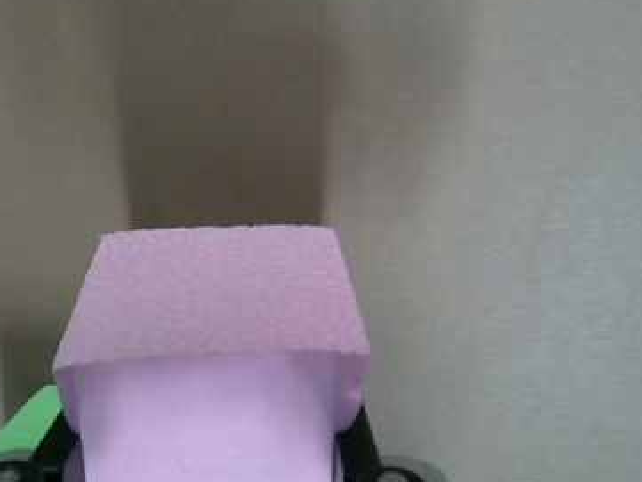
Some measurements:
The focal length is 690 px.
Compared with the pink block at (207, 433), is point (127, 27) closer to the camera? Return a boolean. False
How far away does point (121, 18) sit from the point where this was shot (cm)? 19.7
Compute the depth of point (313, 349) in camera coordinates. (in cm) 13.1
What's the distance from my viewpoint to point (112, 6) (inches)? 7.7
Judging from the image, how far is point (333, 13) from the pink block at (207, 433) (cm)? 11.7
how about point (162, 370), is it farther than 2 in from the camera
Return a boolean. True
